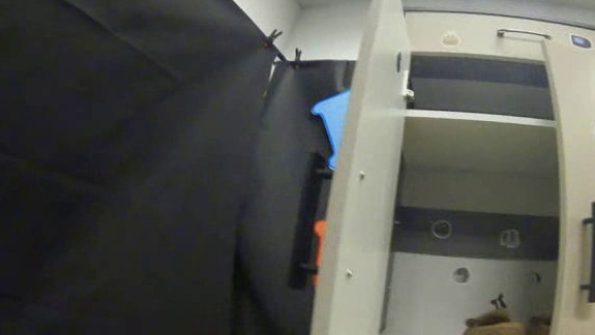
Tell me the distance between the camera and the surface at (578, 95).
A. 72 cm
B. 145 cm
C. 36 cm
Answer: C
Estimate the extra distance from the camera to the surface at (212, 164) compared with the surface at (594, 189).
A. 107 cm
B. 67 cm
C. 42 cm
Answer: B
How far would I have to move to get from the surface at (587, 242) to the white shoe cabinet at (474, 35) in a straight line?
A. 94 cm
B. 13 cm
C. 25 cm
D. 48 cm
Answer: D
As seen in the photo, which lies farther from the camera: the white shoe cabinet at (474, 35) or the surface at (177, 259)?
A. the white shoe cabinet at (474, 35)
B. the surface at (177, 259)
Answer: B
Need depth of the surface at (540, 10) from the camera.
A. 1271 cm
B. 303 cm
C. 148 cm
D. 620 cm
Answer: C
